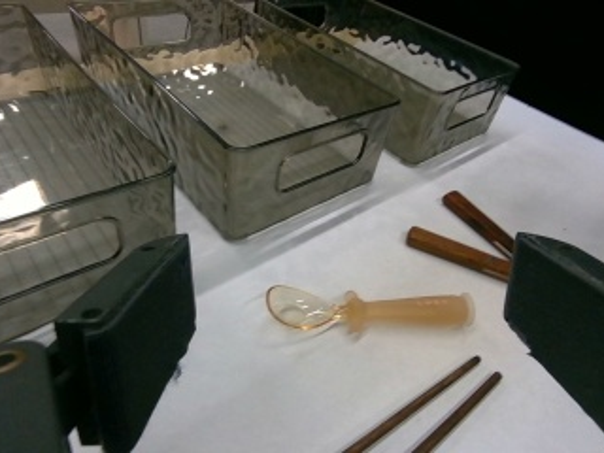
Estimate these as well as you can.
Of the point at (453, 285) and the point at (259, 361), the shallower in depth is the point at (259, 361).
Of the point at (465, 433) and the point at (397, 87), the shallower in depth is the point at (465, 433).
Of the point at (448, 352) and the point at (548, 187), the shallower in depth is the point at (448, 352).
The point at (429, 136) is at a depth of 37 cm.
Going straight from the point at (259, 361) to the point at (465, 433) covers 11 cm.
